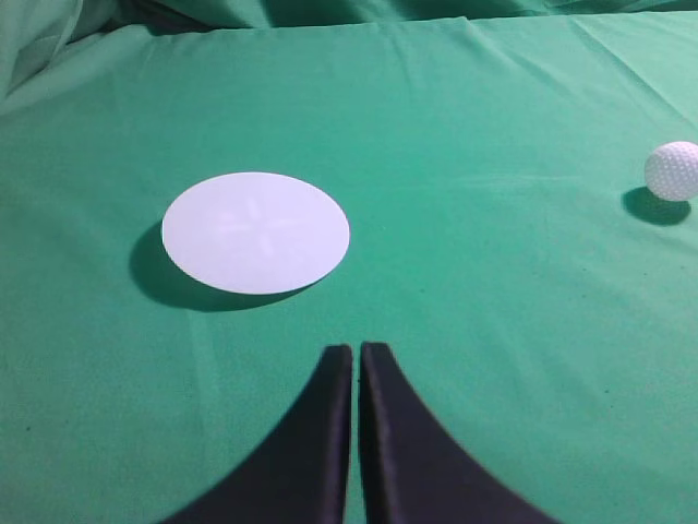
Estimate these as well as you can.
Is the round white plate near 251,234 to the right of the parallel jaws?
No.

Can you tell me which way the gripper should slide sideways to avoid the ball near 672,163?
left

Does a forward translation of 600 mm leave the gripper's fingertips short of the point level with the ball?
No.

